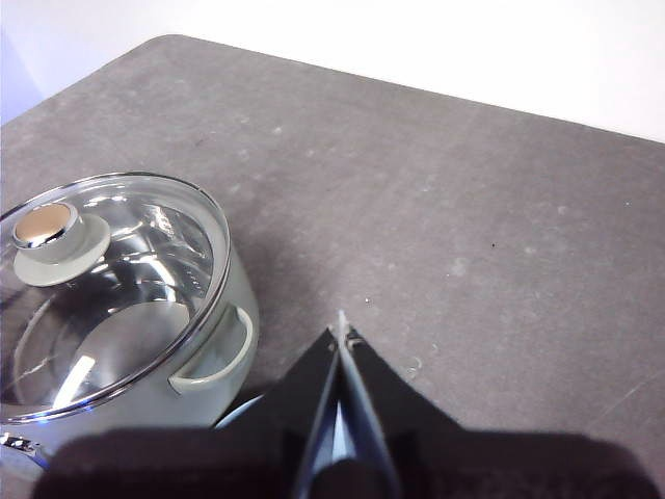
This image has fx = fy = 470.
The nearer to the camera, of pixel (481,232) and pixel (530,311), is pixel (530,311).
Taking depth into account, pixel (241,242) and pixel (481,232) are 0.291 m apart.
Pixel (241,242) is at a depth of 0.574 m.
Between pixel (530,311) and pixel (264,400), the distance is 0.451 m.
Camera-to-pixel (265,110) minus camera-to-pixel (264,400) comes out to 0.677 m.
